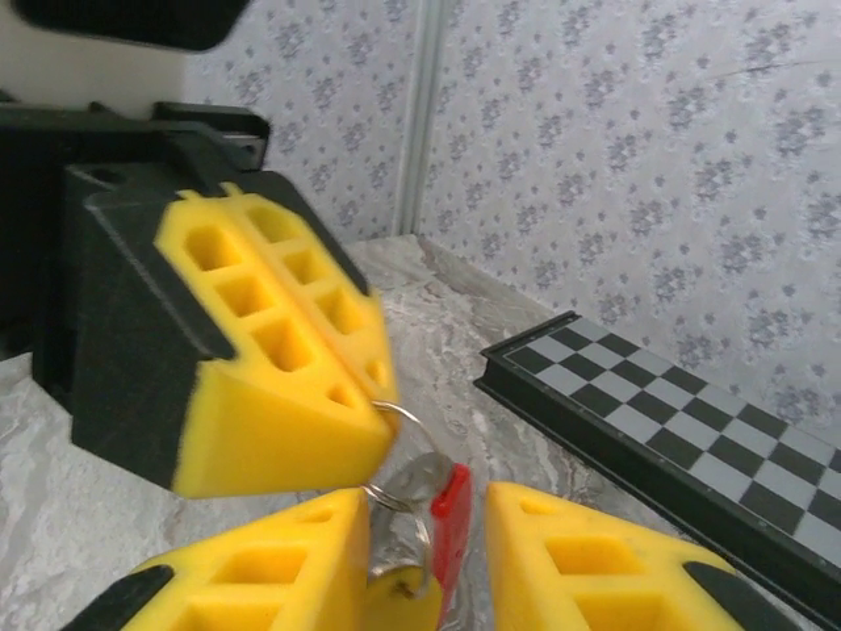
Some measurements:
1. Tell me the sideways offset of the small yellow key relative to the end effector. Use mm. Tell me briefly.
Close to 7 mm to the left.
2. Need depth of the small yellow key from the camera. Use mm. Answer in a sentence.
The depth is 101 mm.
